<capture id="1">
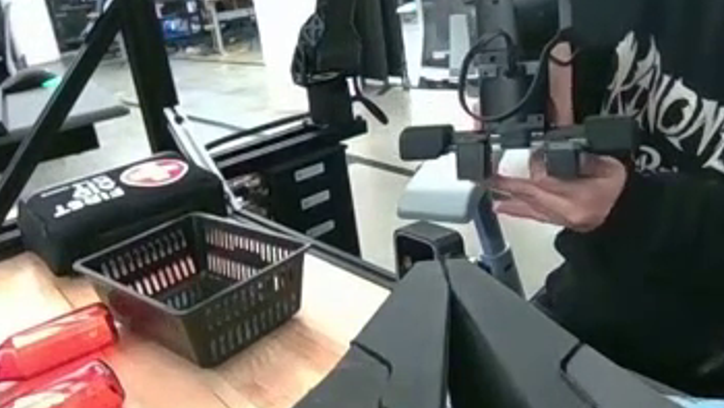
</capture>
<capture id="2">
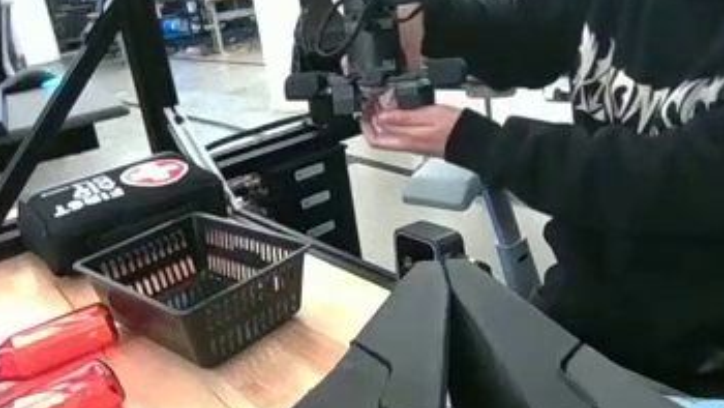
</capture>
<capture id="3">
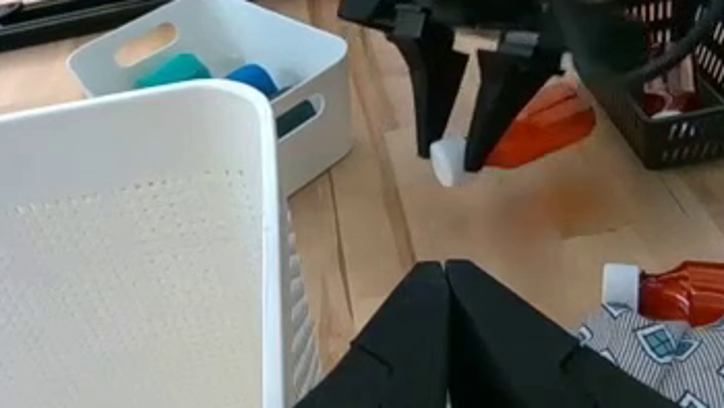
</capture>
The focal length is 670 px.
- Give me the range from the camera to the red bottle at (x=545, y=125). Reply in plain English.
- The red bottle at (x=545, y=125) is at a depth of 424 mm.
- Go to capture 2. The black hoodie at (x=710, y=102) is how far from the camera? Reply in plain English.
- The camera sees the black hoodie at (x=710, y=102) at a depth of 516 mm.
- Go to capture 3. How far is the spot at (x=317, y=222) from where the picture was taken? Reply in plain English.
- The depth at the spot at (x=317, y=222) is 449 mm.
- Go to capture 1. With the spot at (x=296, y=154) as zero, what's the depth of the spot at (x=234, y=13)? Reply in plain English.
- The front-to-back separation from the spot at (x=296, y=154) back to the spot at (x=234, y=13) is 3076 mm.
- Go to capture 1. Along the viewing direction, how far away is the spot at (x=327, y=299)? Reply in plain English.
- The depth of the spot at (x=327, y=299) is 521 mm.
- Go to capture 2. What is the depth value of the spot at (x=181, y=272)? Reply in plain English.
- The spot at (x=181, y=272) is at a depth of 588 mm.
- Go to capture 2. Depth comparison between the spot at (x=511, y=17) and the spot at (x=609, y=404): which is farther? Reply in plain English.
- Of the spot at (x=511, y=17) and the spot at (x=609, y=404), the camera is farther from the spot at (x=511, y=17).
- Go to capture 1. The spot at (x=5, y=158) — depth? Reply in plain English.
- The depth at the spot at (x=5, y=158) is 1022 mm.
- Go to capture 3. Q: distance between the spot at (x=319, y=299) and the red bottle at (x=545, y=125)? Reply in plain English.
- Straight-line distance, the spot at (x=319, y=299) to the red bottle at (x=545, y=125): 179 mm.
